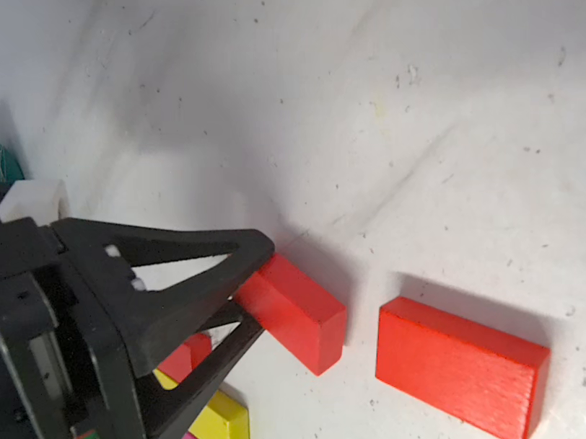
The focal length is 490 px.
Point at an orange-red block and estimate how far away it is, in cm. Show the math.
Location: (459, 357)
Opposite edges: (377, 341), (541, 400)
Size in the image = √((541 - 377)² + (400 - 341)²) = 174 px
True size ≈ 5.9 cm
Depth = focal length × true size / size in the image = 490 × 5.9 / 174 = 16.6 cm
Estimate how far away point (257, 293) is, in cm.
21.4
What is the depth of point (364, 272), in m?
0.20
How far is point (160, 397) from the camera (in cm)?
18.9
